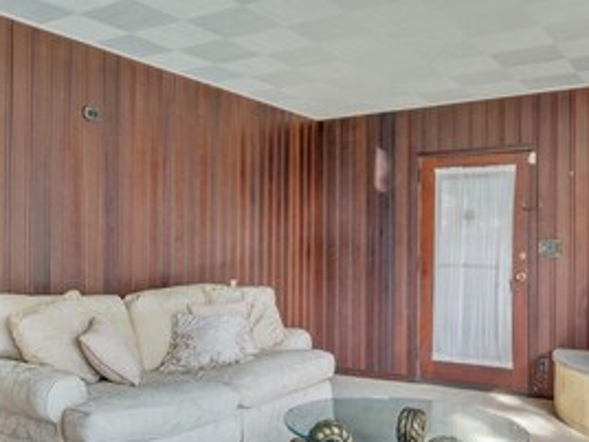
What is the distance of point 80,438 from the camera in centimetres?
271

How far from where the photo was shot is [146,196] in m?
4.62

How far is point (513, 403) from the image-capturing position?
5.10 meters

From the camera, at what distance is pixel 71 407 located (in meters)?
2.79

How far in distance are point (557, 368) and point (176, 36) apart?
3372mm

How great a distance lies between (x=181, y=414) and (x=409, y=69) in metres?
2.87

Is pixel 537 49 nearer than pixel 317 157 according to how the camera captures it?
Yes

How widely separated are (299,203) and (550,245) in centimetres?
219

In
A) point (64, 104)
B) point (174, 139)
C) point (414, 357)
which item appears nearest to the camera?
point (64, 104)

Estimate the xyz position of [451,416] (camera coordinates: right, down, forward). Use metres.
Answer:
(0.77, 0.97, 3.35)

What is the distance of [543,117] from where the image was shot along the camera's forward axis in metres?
5.45

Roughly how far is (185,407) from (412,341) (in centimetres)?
319

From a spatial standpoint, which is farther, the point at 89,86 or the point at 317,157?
the point at 317,157

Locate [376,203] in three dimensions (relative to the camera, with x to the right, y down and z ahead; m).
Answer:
(0.72, -0.14, 6.14)

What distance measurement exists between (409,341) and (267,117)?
2.31 metres

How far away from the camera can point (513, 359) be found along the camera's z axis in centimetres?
551

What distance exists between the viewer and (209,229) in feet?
17.2

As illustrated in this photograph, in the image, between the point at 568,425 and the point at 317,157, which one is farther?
the point at 317,157

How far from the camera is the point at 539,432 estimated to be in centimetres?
431

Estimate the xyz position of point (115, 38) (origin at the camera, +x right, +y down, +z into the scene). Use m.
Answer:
(-1.09, -1.10, 4.08)

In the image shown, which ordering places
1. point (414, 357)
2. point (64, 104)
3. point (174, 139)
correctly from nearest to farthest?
1. point (64, 104)
2. point (174, 139)
3. point (414, 357)

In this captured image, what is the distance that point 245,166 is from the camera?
5.64m

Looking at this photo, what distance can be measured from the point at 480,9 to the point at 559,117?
2.08m
